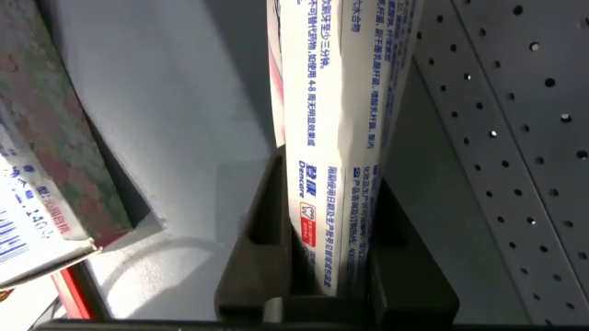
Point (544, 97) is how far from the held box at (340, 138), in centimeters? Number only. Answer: 23.2
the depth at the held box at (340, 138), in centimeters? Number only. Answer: 6.6
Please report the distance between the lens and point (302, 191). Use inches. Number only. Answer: 3.0
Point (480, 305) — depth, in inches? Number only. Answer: 10.6
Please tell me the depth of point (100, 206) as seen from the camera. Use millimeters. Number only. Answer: 160
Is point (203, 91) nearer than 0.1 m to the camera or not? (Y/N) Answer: N
